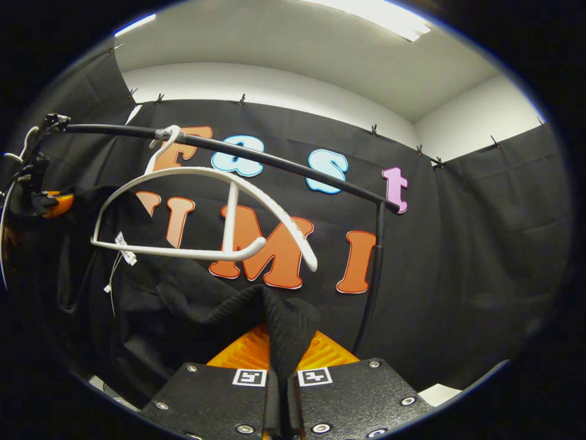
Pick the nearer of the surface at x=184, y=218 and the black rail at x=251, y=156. The black rail at x=251, y=156 sits closer.
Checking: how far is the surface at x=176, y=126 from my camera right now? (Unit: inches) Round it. Roughly 9 inches.
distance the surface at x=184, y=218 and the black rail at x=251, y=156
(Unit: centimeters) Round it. The distance is about 64 centimeters.
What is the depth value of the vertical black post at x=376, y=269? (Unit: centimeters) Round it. Its depth is about 33 centimeters.
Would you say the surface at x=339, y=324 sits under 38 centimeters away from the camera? No.
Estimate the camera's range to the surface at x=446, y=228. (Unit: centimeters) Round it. The camera is 97 centimeters from the surface at x=446, y=228.
